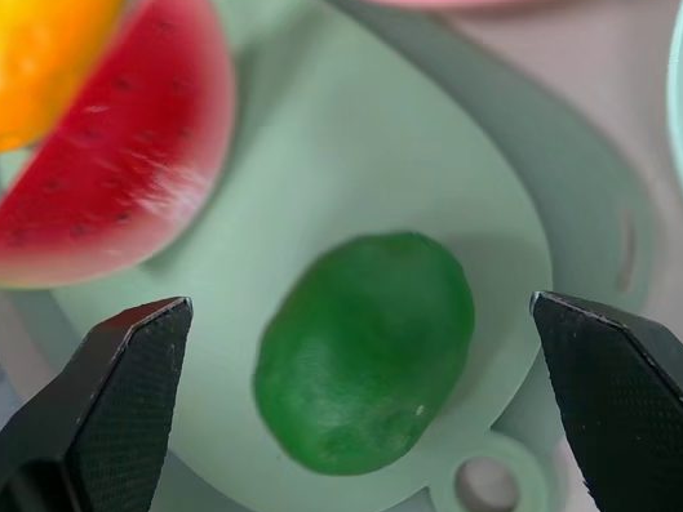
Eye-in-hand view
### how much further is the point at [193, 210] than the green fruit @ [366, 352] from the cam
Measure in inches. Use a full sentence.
Subtracting the depth of the green fruit @ [366, 352] from that of the point at [193, 210] gives 3.1 inches.

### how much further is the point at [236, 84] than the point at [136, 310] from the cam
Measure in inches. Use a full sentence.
Subtracting the depth of the point at [136, 310] from that of the point at [236, 84] gives 5.0 inches.

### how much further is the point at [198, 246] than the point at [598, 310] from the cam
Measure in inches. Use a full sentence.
Subtracting the depth of the point at [598, 310] from that of the point at [198, 246] gives 4.8 inches.

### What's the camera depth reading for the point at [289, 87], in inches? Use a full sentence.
The distance from the camera to the point at [289, 87] is 8.1 inches.

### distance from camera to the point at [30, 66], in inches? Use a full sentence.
The z-distance from the camera to the point at [30, 66] is 7.9 inches.

